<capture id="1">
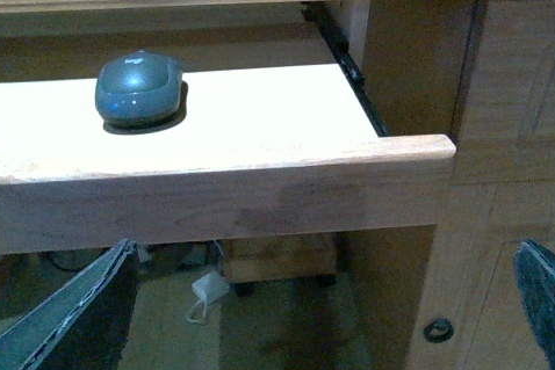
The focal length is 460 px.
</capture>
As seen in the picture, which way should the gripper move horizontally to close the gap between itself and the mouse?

left

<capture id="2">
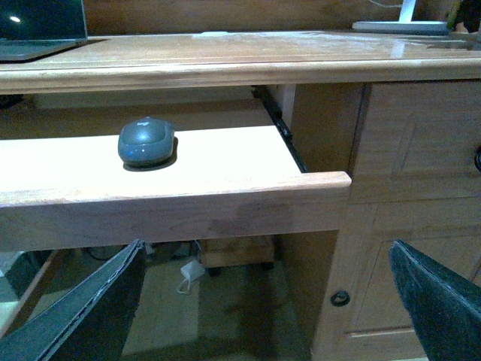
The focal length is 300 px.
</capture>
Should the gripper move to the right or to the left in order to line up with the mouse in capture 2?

left

